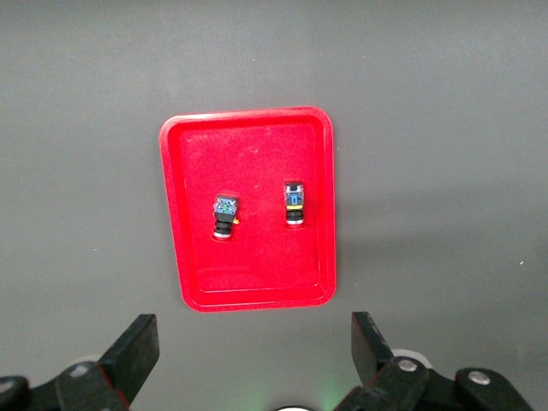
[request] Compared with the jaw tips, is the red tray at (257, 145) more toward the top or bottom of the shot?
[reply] Top
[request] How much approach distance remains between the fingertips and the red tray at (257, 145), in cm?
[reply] 38.3
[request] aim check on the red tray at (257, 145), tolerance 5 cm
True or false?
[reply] False
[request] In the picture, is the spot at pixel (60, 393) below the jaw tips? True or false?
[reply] True
